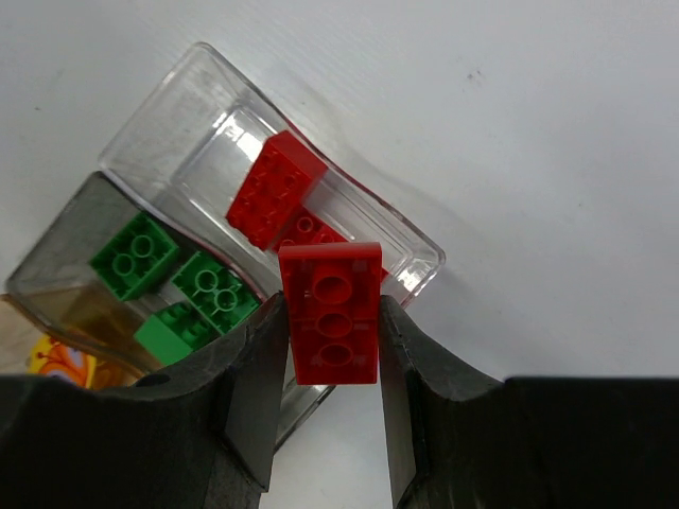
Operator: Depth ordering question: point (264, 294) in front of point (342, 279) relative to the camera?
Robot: nope
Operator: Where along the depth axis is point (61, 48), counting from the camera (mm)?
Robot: 265
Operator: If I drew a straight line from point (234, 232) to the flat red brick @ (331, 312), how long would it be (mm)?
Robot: 150
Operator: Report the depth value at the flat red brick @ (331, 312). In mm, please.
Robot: 137
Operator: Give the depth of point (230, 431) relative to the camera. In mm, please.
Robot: 77
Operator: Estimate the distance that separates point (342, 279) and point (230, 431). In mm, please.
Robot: 65
